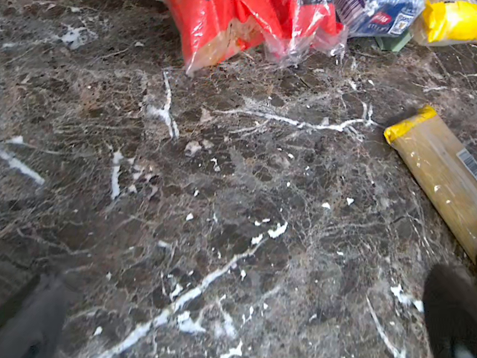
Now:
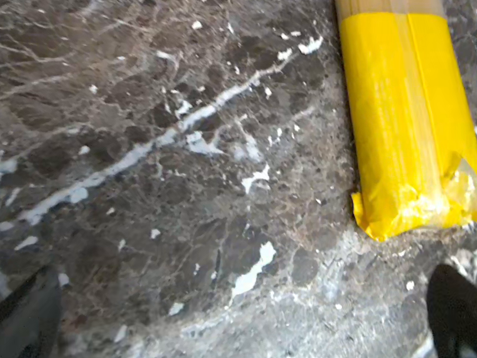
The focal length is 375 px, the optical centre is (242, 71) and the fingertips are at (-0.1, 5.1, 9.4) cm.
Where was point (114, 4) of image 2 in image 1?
[129, 202]
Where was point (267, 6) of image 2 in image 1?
[243, 198]
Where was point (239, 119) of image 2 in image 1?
[219, 299]
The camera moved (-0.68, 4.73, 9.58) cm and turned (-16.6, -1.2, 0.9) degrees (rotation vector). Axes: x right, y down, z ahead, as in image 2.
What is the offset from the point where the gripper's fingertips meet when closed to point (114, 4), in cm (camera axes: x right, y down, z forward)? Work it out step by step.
In image 1: (129, 202)
Lens distortion: small, but non-square pixels can throw off triangulation
Estimated depth: about 22.6 cm
Right of the camera: about -7.7 cm
Down from the camera: about -3.7 cm
From the fingertips = (right, down, depth) - fingertips = (-7.7, -3.7, 22.6) - (-0.1, 5.1, 9.4) = (-7.6, -8.8, 13.2) cm
Between the fingers? no
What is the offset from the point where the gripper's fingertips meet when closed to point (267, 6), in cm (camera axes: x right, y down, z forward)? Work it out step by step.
In image 1: (243, 198)
Lens distortion: small, but non-square pixels can throw off triangulation
Estimated depth: about 25.9 cm
Right of the camera: about 1.7 cm
Down from the camera: about -4.1 cm
From the fingertips = (right, down, depth) - fingertips = (1.7, -4.1, 25.9) - (-0.1, 5.1, 9.4) = (1.8, -9.2, 16.5) cm
Between the fingers? no
